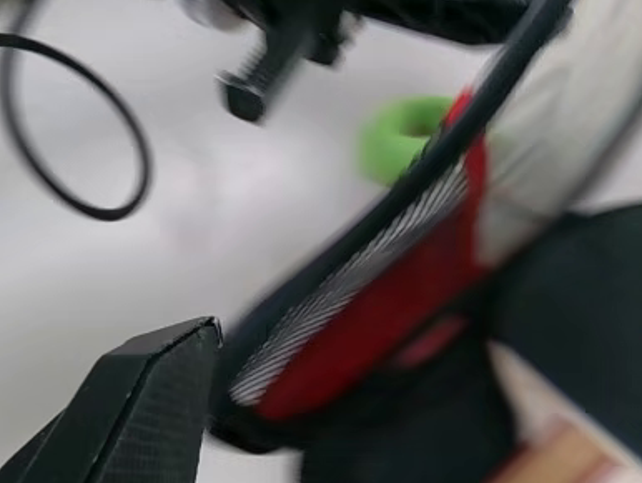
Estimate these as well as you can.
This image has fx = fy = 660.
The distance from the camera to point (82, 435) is 7 cm.
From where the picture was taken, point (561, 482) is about 23 cm away.
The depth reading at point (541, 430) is 25 cm.
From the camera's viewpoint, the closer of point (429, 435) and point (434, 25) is point (434, 25).
